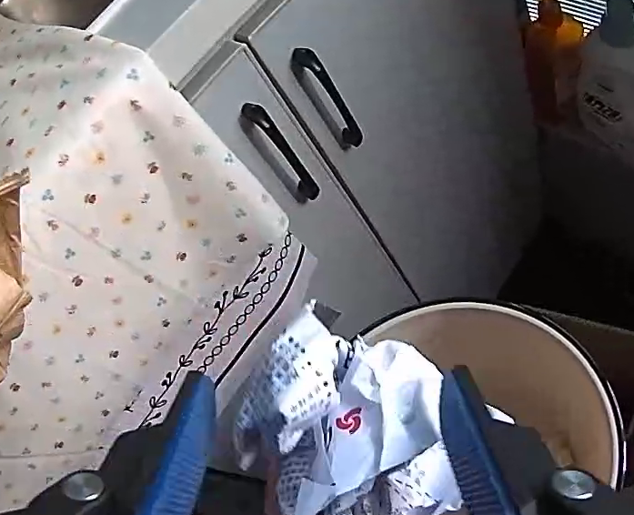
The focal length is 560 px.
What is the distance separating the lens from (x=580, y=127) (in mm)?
765

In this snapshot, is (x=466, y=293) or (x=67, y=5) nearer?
(x=67, y=5)

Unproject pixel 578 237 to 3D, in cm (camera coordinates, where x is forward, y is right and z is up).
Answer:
(100.6, 50.9, 3.5)

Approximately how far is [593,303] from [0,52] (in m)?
1.040

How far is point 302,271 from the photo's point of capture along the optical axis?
0.528 metres

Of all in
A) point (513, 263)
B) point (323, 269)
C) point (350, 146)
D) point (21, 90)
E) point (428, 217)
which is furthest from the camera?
point (513, 263)

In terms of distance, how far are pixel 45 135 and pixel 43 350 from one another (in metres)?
0.142

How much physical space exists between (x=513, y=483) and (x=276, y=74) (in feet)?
1.251

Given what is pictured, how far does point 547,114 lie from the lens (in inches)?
30.78

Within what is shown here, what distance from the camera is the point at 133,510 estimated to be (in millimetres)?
75

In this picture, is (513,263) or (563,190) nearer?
(563,190)

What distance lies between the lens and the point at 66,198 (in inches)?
12.33

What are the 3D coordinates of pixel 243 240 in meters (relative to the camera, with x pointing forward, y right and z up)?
(0.403, -0.053, 0.012)

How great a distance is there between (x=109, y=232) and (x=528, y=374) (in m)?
0.330

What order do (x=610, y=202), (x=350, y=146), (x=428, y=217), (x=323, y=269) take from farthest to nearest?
(x=610, y=202) → (x=428, y=217) → (x=323, y=269) → (x=350, y=146)

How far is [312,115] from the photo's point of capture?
460 mm

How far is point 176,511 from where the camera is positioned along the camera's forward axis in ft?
0.284

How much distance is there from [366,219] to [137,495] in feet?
1.723

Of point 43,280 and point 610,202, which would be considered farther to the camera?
point 610,202

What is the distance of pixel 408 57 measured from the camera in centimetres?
51.2

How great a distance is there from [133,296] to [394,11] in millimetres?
332

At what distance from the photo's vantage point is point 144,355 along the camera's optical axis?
0.408 metres

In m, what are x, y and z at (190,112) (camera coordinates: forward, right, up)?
(0.342, -0.081, 0.092)
